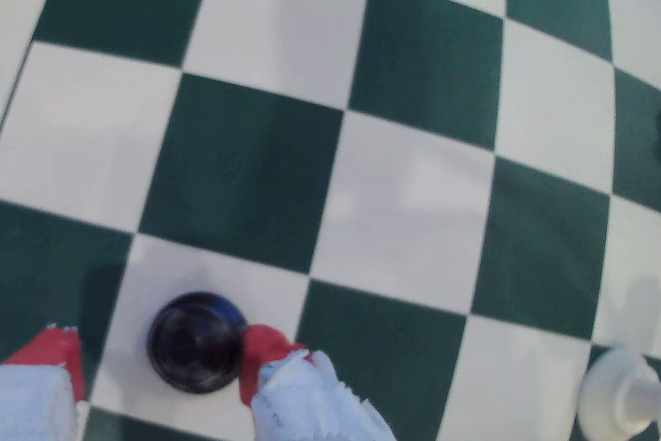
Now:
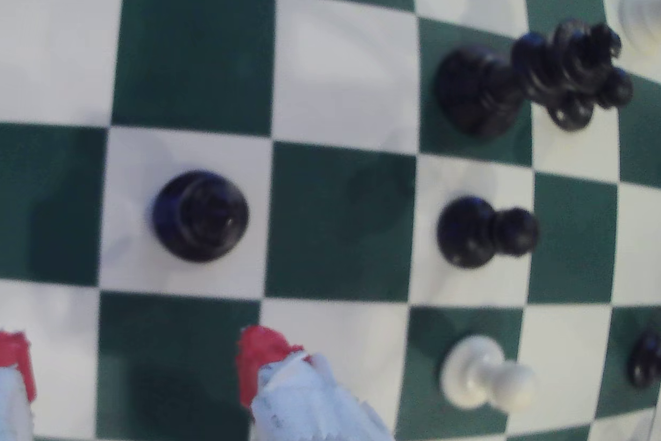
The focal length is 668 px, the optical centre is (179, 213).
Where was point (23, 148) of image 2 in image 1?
[434, 14]
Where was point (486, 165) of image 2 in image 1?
out of view
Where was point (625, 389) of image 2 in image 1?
out of view
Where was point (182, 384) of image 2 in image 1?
[554, 259]
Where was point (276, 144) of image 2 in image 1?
[616, 69]
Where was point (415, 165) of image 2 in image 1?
out of view
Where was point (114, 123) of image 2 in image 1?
[507, 16]
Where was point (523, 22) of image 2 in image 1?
out of view
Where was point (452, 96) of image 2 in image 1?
out of view
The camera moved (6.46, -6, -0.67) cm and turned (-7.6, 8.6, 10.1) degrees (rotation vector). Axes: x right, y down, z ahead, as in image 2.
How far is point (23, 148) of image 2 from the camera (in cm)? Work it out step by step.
Same point in image 1: (434, 14)
Lens distortion: too large to triangulate
Estimated depth ≈ 14.7 cm
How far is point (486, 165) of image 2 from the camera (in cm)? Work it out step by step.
Same point in image 1: out of view, so can't triangulate
Estimated depth ≈ 15.4 cm
